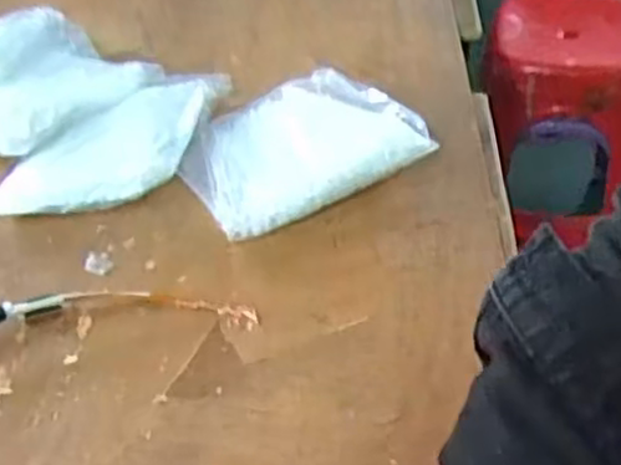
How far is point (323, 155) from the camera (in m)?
0.868
